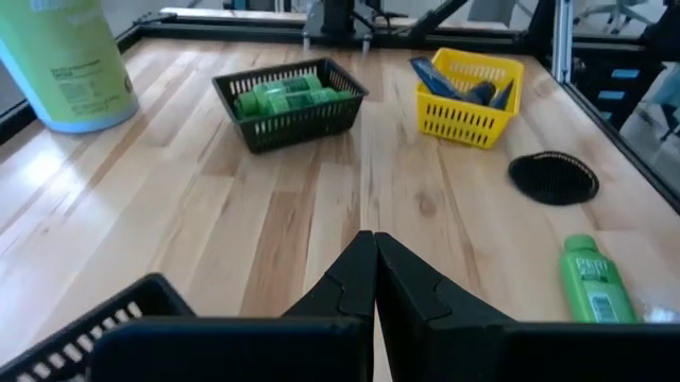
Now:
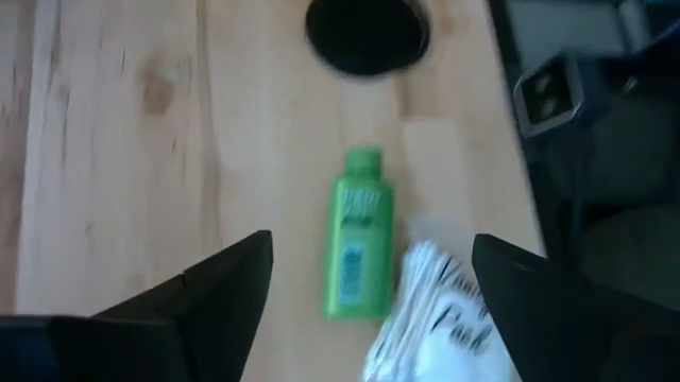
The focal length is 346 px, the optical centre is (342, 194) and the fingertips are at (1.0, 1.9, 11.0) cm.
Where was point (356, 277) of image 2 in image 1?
[609, 315]
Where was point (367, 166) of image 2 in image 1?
[586, 246]
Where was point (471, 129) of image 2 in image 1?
[658, 238]
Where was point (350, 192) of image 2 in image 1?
[581, 260]
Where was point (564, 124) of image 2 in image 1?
out of view
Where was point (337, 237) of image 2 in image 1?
[581, 288]
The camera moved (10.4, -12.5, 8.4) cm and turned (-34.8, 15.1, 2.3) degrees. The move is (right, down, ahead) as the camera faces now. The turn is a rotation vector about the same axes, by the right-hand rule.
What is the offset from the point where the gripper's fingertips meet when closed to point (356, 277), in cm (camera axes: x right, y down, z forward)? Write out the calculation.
In image 1: (609, 315)
Lens distortion: small
With the camera's turn undone = (609, 315) rotated by (34.8, -15.1, -2.3) degrees = (483, 87)
Shift in y = 87 - 277 = -190 px
Pixels from centre = 87 - 194 = -107 px
Depth = (focal length · move down - pixels from centre · move ahead) / shift = (346 · (-12.5) - (-107) · 8.4) / (-190) = (-4325 - (-898.8)) / (-190) = -3426.2 / (-190) = 18.0 cm
Right of the camera = (x - centre x) · depth / focal length = (356 - 342) · 18.0 / 346 = 0.7 cm
Down from the camera = (y - centre y) · depth / focal length = (277 - 194) · 18.0 / 346 = 4.3 cm
From the fingertips = (right, down, depth) - fingertips = (0.7, 4.3, 18.0) - (1.0, 1.9, 11.0) = (-0.3, 2.4, 7.0) cm
Between the fingers? no
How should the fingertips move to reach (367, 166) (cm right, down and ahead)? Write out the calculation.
In image 1: (586, 246)
Lens distortion: small
With the camera's turn undone = (586, 246) rotated by (34.8, -15.1, -2.3) degrees = (481, 22)
Shift in y = 22 - 166 = -144 px
Pixels from centre = 22 - 194 = -172 px
Depth = (focal length · move down - pixels from centre · move ahead) / shift = (346 · (-12.5) - (-172) · 8.4) / (-144) = (-4325 - (-1444.8)) / (-144) = -2880.2 / (-144) = 20.0 cm
Right of the camera = (x - centre x) · depth / focal length = (367 - 342) · 20.0 / 346 = 1.4 cm
Down from the camera = (y - centre y) · depth / focal length = (166 - 194) · 20.0 / 346 = -1.6 cm
From the fingertips = (right, down, depth) - fingertips = (1.4, -1.6, 20.0) - (1.0, 1.9, 11.0) = (0.4, -3.5, 9.0) cm
Between the fingers? no
